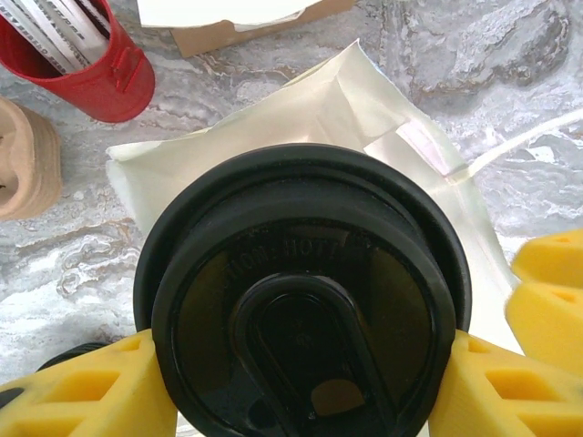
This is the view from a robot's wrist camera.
(1) which of pixel (378, 402) and pixel (56, 227) does the camera see from farther away
Options: pixel (378, 402) | pixel (56, 227)
Solution: pixel (56, 227)
(2) Give me the range from the camera to pixel (66, 260).
Options: 0.977 m | 0.391 m | 0.618 m | 0.247 m
Solution: 0.391 m
(3) Camera distance of pixel (138, 330)?
Options: 0.262 m | 0.157 m | 0.436 m | 0.094 m
Solution: 0.094 m
(4) Let me check the distance from pixel (138, 330) to pixel (103, 316).
Options: 0.225 m | 0.353 m
Solution: 0.353 m
(5) Out of pixel (103, 316) and pixel (366, 279), which is closer in?
Options: pixel (366, 279) | pixel (103, 316)
Solution: pixel (366, 279)
(6) Checking: how far is pixel (455, 152) from my camera right now?
Options: 0.919 m | 0.421 m | 0.622 m
Solution: 0.421 m
